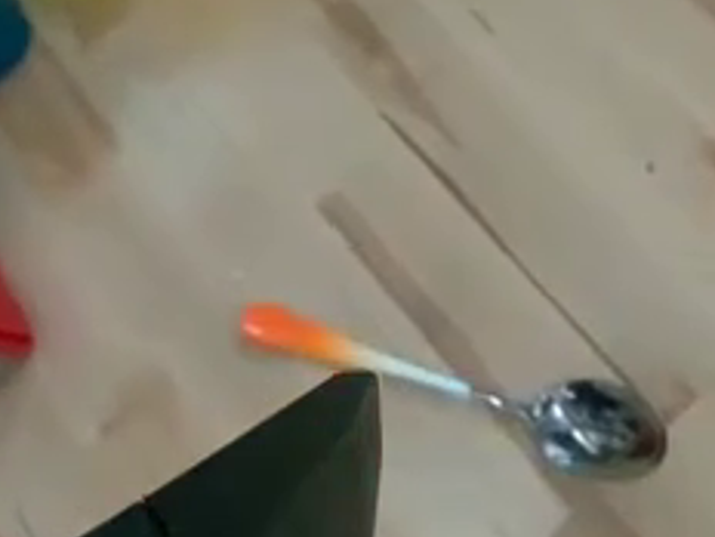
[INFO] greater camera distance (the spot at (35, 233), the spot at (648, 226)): The spot at (35, 233).
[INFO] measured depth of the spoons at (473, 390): 368 millimetres.
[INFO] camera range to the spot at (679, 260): 355 millimetres.
